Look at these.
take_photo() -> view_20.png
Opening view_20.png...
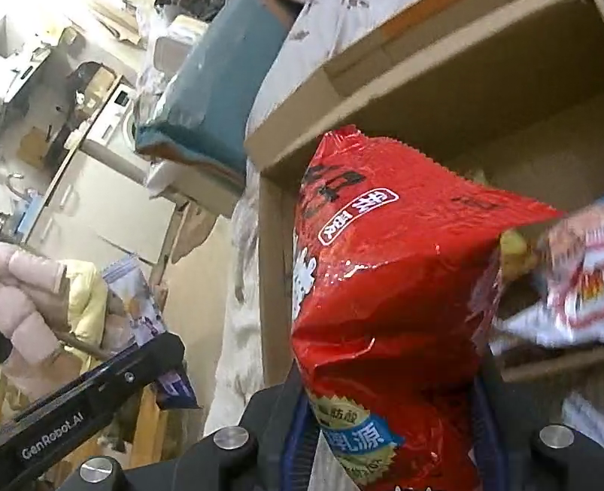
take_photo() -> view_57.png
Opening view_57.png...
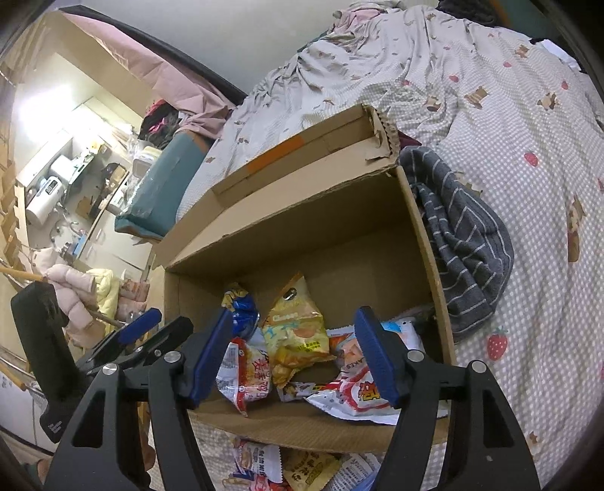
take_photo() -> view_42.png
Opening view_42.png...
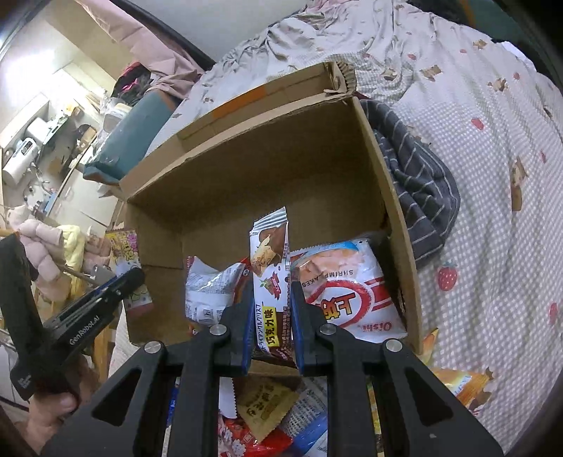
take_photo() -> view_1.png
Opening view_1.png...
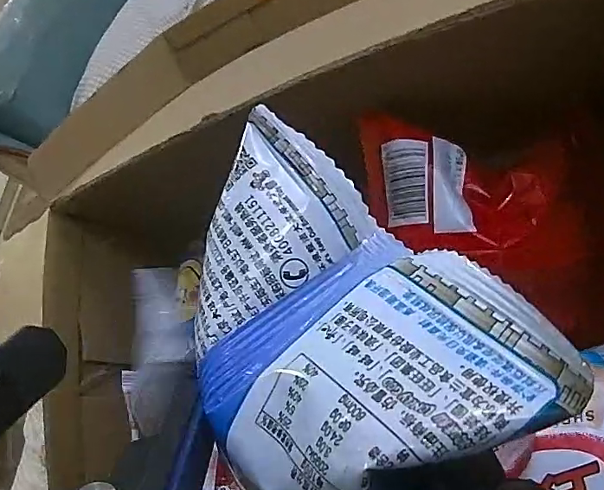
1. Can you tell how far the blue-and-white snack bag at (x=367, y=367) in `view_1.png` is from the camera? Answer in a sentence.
Looking through the camera, the blue-and-white snack bag at (x=367, y=367) in `view_1.png` is about 8.4 cm away.
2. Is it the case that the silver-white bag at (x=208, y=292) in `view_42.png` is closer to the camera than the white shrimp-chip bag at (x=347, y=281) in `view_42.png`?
no
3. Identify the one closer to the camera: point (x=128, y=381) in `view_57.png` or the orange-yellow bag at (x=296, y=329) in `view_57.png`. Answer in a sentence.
Between the orange-yellow bag at (x=296, y=329) in `view_57.png` and point (x=128, y=381) in `view_57.png`, the nearer to the camera turns out to be point (x=128, y=381) in `view_57.png`.
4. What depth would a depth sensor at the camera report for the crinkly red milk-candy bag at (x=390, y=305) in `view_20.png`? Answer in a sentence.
Seen from the camera, the crinkly red milk-candy bag at (x=390, y=305) in `view_20.png` lies at a depth of 7.9 cm.
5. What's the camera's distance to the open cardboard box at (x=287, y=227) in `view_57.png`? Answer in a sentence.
The open cardboard box at (x=287, y=227) in `view_57.png` appears at a camera distance of 19.8 cm.
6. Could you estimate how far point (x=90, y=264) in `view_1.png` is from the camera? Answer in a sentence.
From where the picture was taken, point (x=90, y=264) in `view_1.png` is about 27.3 cm away.
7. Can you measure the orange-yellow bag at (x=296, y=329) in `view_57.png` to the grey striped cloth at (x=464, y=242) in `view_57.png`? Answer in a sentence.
Measured point to point, the orange-yellow bag at (x=296, y=329) in `view_57.png` and the grey striped cloth at (x=464, y=242) in `view_57.png` are 17.0 cm apart.
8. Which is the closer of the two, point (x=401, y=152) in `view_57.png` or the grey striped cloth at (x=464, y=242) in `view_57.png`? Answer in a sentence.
Between the grey striped cloth at (x=464, y=242) in `view_57.png` and point (x=401, y=152) in `view_57.png`, the nearer to the camera turns out to be the grey striped cloth at (x=464, y=242) in `view_57.png`.
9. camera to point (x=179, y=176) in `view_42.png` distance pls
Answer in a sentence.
The camera sees point (x=179, y=176) in `view_42.png` at a depth of 20.4 cm.
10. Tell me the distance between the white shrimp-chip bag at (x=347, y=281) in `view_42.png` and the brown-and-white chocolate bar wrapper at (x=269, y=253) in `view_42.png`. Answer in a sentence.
Between the white shrimp-chip bag at (x=347, y=281) in `view_42.png` and the brown-and-white chocolate bar wrapper at (x=269, y=253) in `view_42.png`, the distance is 6.9 cm.
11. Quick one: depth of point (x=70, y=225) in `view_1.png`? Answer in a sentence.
By my estimate, point (x=70, y=225) in `view_1.png` is 26.7 cm from the camera.
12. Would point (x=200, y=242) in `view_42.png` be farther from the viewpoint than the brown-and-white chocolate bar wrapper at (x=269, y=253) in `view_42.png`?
yes
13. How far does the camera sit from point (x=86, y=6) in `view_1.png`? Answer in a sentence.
The picture puts point (x=86, y=6) in `view_1.png` at a depth of 62.9 cm.
